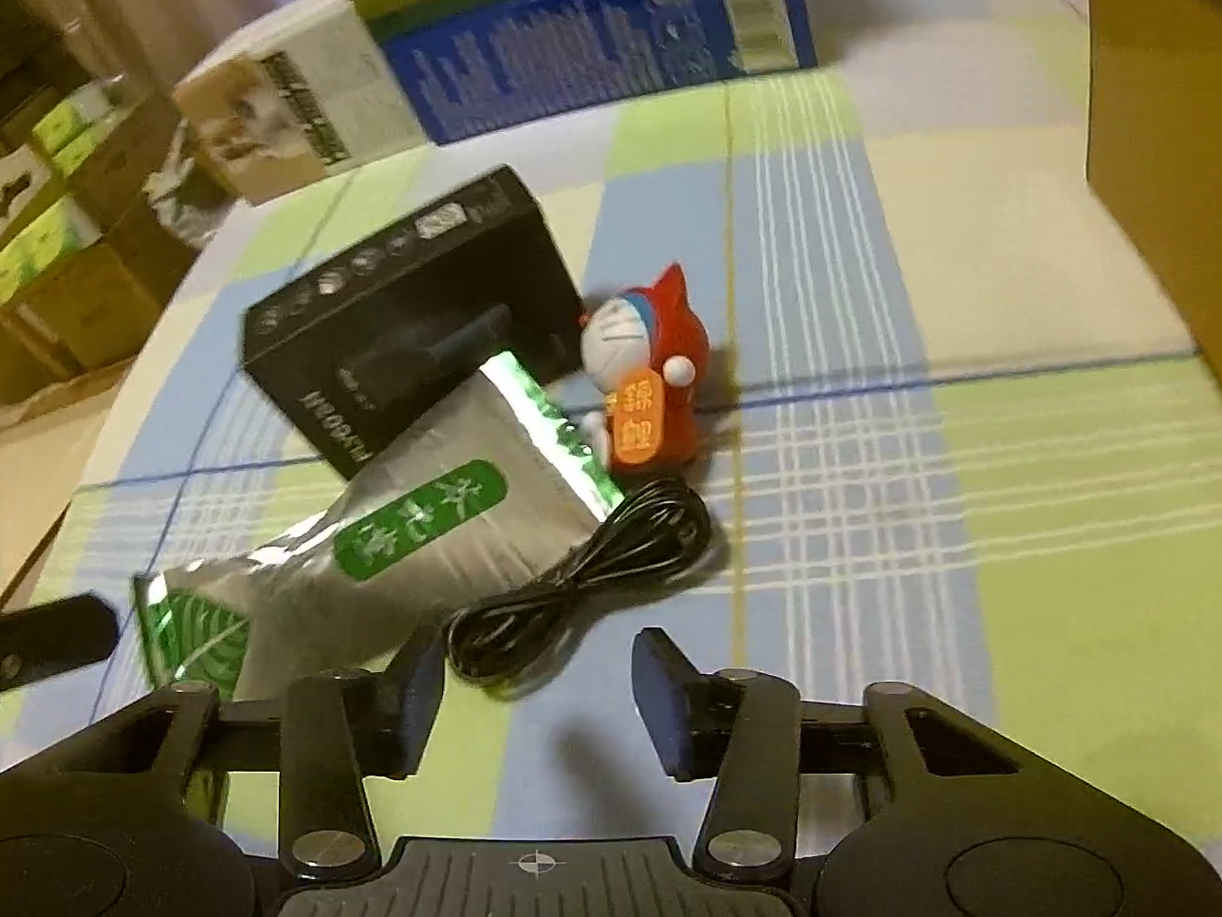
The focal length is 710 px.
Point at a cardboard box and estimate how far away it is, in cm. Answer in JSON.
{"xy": [371, 337], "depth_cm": 25.9}
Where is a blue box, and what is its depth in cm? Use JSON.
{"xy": [708, 15], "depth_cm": 36.6}
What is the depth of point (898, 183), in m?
0.29
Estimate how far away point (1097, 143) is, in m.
0.22
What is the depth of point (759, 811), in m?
0.06
